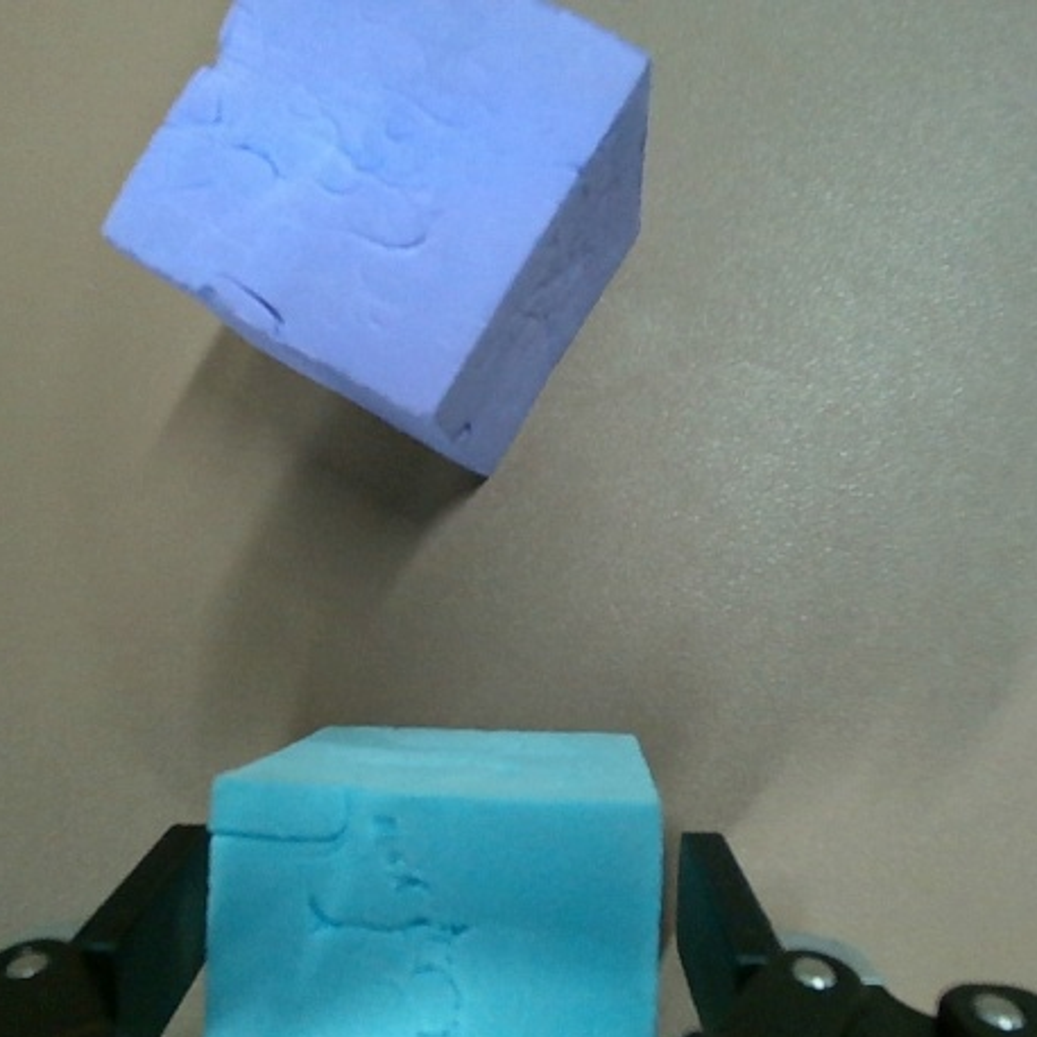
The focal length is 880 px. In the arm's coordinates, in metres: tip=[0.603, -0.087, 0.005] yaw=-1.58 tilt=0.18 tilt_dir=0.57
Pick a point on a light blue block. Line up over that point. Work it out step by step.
Light blue block: pixel (438, 900)
Going straight down, the gripper lands at: (448, 884)
Offset right in the image ≈ 0.007 m
Offset up in the image ≈ 0.013 m
Image right, in the arm's axes = (cos(yaw), sin(yaw)) = (cos(-1.58), sin(-1.58)) = (-0.009, -1.000)
Image up, in the arm's axes = (-sin(yaw), cos(yaw)) = (1.000, -0.009)
Move = offset right × image right + offset up × image up = 0.007 × (-0.009, -1.000) + 0.013 × (1.000, -0.009) = (0.013, -0.007) m
Target = tip + move = (0.603, -0.087) + (0.013, -0.007) = (0.616, -0.094) m
Length of the move = √(0.013² + (-0.007)²) = 0.015 m
Lined up before the move (within 0.02 m)? 0.015 < 0.02, so yes
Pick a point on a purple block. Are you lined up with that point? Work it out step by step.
Purple block: pixel (392, 186)
Going straight down, the gripper lands at: (448, 884)
Offset right in the image ≈ 0.003 m
Offset up in the image ≈ 0.111 m
Image right, in the arm's axes = (cos(yaw), sin(yaw)) = (cos(-1.58), sin(-1.58)) = (-0.009, -1.000)
Image up, in the arm's axes = (-sin(yaw), cos(yaw)) = (1.000, -0.009)
Move = offset right × image right + offset up × image up = 0.003 × (-0.009, -1.000) + 0.111 × (1.000, -0.009) = (0.111, -0.004) m
Target = tip + move = (0.603, -0.087) + (0.111, -0.004) = (0.714, -0.091) m
Length of the move = √(0.111² + (-0.004)²) = 0.111 m
Lined up (within 0.02 m)? 0.111 ≥ 0.02, so no
